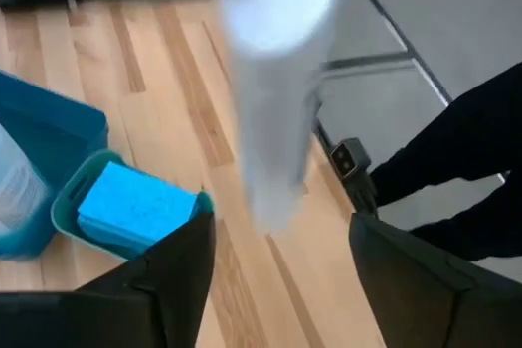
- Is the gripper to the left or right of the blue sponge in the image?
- Right
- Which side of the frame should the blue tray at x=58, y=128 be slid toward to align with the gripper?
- Right
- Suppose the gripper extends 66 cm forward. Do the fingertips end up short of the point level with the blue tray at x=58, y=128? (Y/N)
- N
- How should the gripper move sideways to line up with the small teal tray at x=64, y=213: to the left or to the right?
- Left
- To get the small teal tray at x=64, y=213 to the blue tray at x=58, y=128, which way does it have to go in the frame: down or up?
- Up
